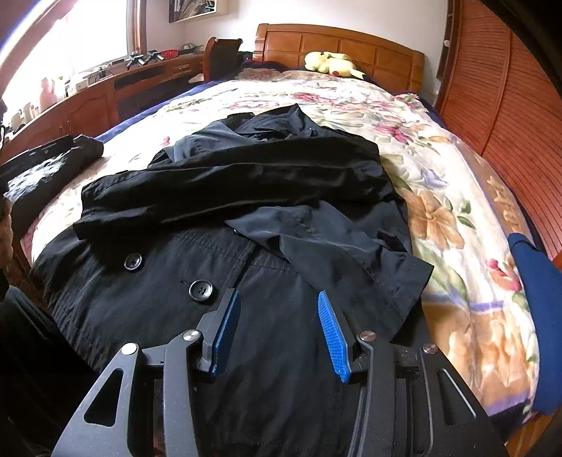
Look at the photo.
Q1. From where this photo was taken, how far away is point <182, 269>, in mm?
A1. 219 millimeters

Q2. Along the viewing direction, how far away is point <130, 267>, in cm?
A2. 21.1 centimeters

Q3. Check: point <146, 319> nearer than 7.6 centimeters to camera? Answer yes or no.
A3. no

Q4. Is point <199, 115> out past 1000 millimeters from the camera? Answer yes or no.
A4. no

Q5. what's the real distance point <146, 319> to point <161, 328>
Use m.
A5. 0.021 meters

